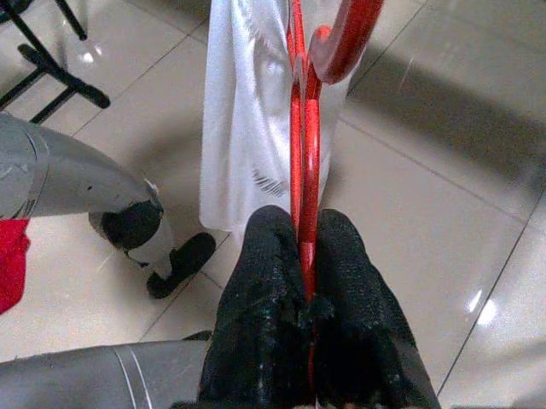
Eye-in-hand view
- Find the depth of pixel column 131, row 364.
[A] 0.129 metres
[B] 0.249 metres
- B
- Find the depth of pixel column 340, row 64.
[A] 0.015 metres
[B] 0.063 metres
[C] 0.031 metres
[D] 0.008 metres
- B
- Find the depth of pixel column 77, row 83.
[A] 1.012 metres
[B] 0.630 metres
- A
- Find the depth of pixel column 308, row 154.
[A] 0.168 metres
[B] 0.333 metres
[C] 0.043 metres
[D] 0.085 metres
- D
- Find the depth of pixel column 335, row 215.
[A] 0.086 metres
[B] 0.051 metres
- A
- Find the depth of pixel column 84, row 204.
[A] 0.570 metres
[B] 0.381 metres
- B
